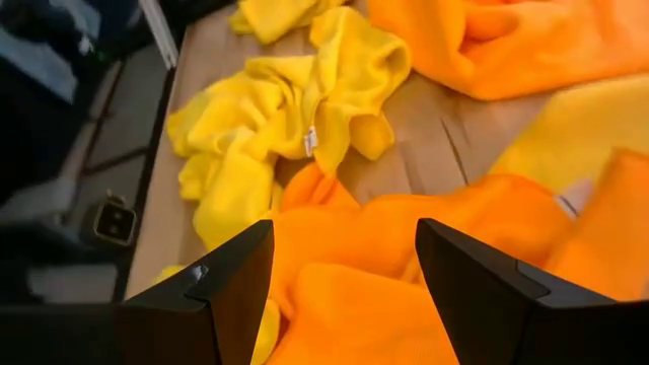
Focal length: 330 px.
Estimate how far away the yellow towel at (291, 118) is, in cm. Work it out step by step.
True size ≈ 28.9 cm
Edge pixels: (180, 180), (408, 54)
Size in pixels = √((408 − 180)² + (180 − 54)²) = 260 px
Depth = focal length × true size / size in pixels = 330 × 28.9 / 260 = 36.7 cm
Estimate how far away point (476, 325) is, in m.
0.075
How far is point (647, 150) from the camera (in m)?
0.225
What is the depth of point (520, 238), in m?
0.222
